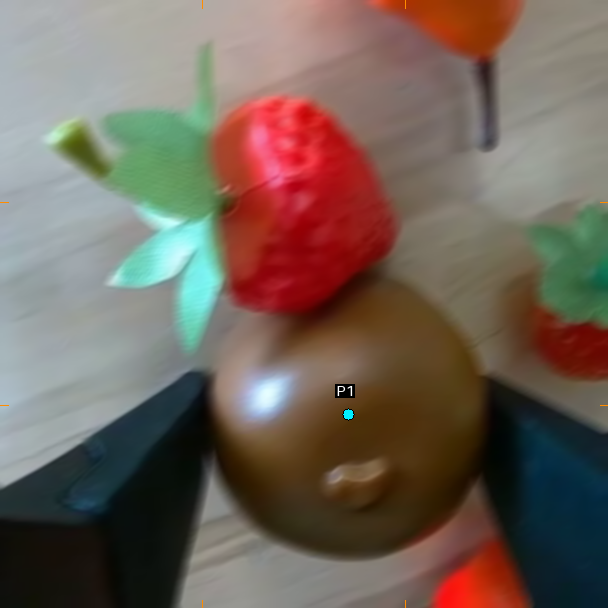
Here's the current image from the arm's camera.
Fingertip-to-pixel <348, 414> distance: 3.0cm.
